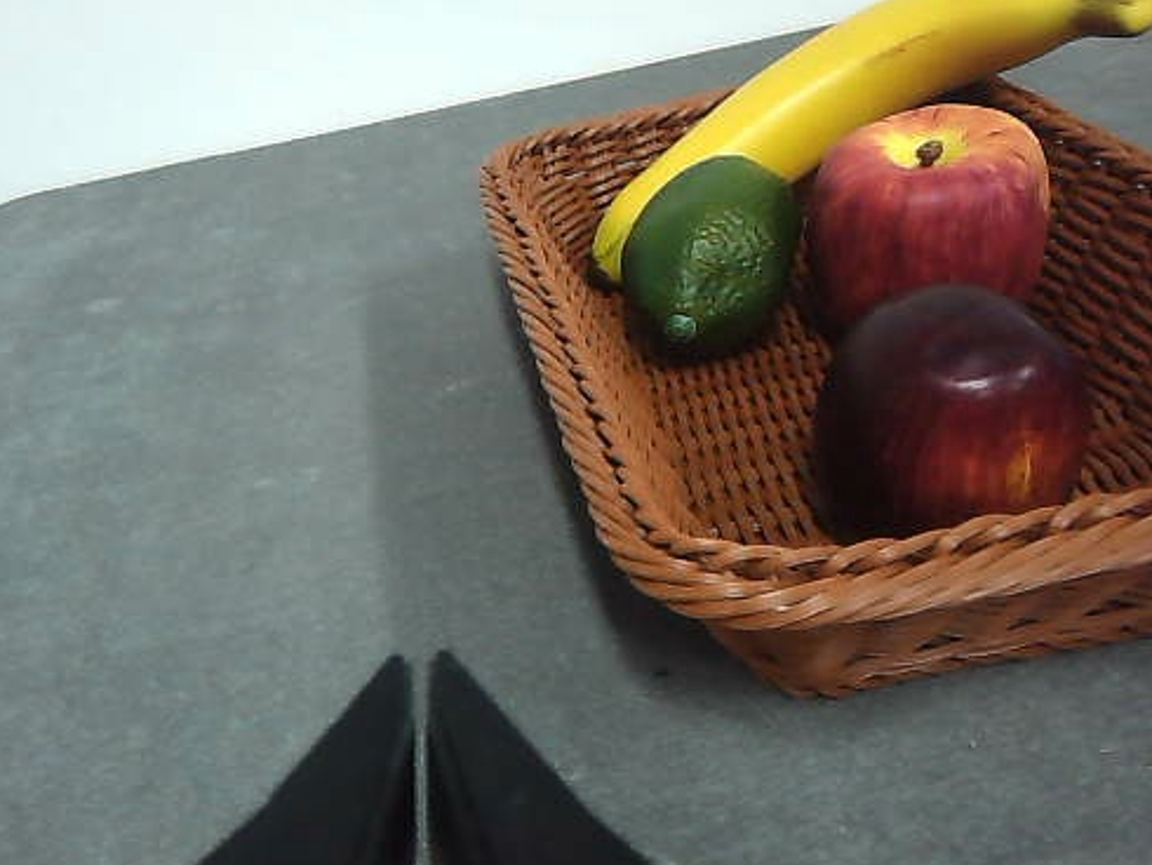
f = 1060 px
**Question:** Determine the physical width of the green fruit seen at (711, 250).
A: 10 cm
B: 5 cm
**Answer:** B

